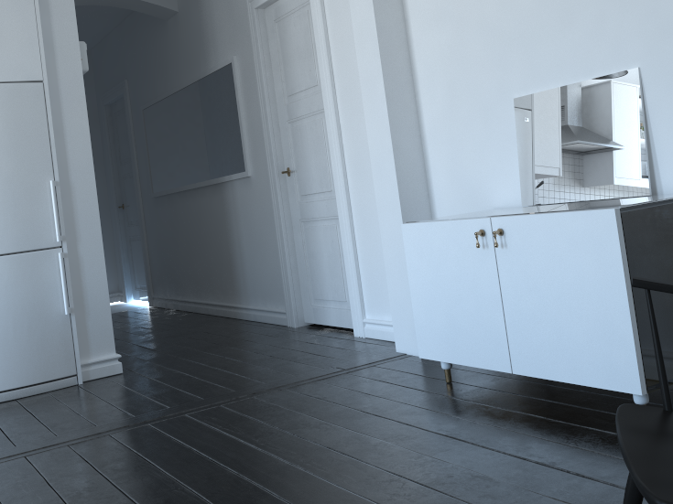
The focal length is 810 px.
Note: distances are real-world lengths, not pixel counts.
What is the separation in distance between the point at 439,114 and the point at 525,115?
0.63 m

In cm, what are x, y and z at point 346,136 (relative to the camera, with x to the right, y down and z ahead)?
(6, -72, 501)

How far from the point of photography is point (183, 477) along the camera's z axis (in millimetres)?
2857

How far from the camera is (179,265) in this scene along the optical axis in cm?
792

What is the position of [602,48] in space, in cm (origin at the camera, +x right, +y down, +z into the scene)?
(109, -83, 327)

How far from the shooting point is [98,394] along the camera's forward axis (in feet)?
14.6

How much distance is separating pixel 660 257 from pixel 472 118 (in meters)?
5.95

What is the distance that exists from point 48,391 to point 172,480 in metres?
2.16

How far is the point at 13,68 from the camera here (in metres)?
4.60

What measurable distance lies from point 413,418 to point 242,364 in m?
1.77

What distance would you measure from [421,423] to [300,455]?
0.49 metres

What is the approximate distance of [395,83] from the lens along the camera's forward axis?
169 inches

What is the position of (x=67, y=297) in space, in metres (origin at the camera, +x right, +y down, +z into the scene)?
(-1.57, 0.26, 4.73)

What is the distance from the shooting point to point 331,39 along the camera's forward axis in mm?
4995

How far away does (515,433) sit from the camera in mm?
2877

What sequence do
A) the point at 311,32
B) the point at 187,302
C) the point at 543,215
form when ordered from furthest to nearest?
the point at 187,302, the point at 311,32, the point at 543,215

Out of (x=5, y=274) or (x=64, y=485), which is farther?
(x=5, y=274)

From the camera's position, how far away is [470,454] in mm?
2729

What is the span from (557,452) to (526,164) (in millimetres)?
1483

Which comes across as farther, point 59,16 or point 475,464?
point 59,16

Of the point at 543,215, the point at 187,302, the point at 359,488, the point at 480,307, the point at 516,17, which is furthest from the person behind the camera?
the point at 187,302

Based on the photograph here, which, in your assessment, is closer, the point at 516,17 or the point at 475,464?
the point at 475,464

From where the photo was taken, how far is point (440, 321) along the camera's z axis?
3553 millimetres
